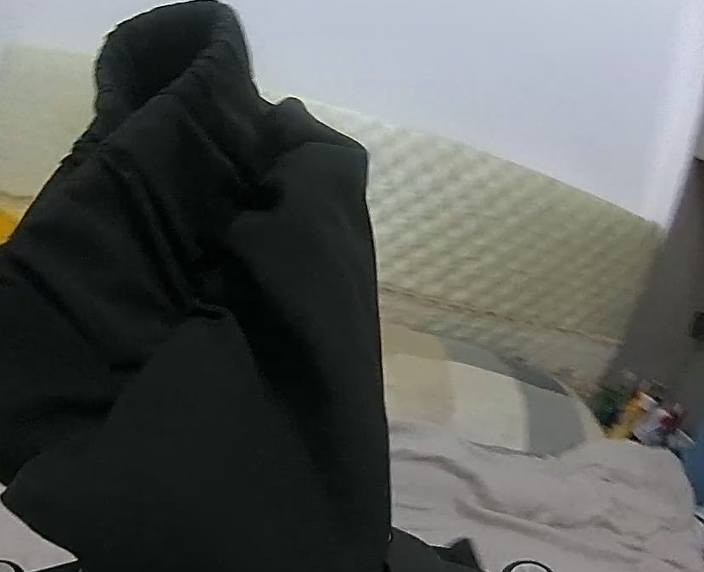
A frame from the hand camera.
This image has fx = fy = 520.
Q: Please estimate how far pixel <588, 501> lies from pixel <16, 465>.
A: 168.1 cm B: 57.8 cm C: 98.6 cm D: 33.9 cm
A: C
Q: Need the farther of pixel <588, 501> and pixel <564, 272> from the camera.
A: pixel <564, 272> B: pixel <588, 501>
A: A
Q: Out of pixel <16, 465> and pixel <469, 216>, which is closer in?
A: pixel <16, 465> B: pixel <469, 216>
A: A
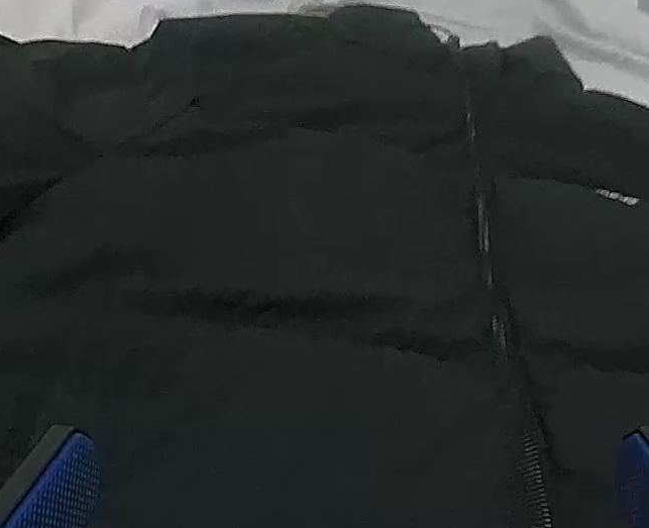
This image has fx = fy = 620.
Q: Please estimate how far pixel <366, 126> lies from pixel <406, 341>.
A: 17.4 cm B: 9.0 cm C: 33.6 cm D: 4.7 cm
A: A
Q: Need the farther of pixel <531, 452> and pixel <96, 112> from the camera.
A: pixel <96, 112> B: pixel <531, 452>
A: A
Q: Out of pixel <406, 341> and pixel <366, 126>, which is closer in?
A: pixel <366, 126> B: pixel <406, 341>
A: B
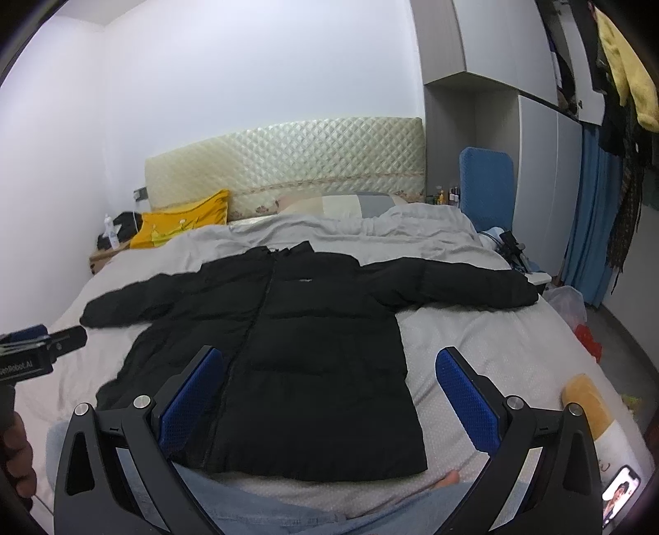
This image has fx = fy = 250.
Q: Please estimate how far pixel <376, 393> lies from pixel <429, 68>.
A: 156.6 cm B: 73.0 cm C: 720.5 cm D: 335.9 cm
A: A
Q: Need the farther of pixel <236, 295> and pixel <288, 375> from the camera.
A: pixel <288, 375> B: pixel <236, 295>
A: B
Q: Out of pixel <429, 68> and pixel <376, 393>, which is closer in?
A: pixel <376, 393> B: pixel <429, 68>
A: A
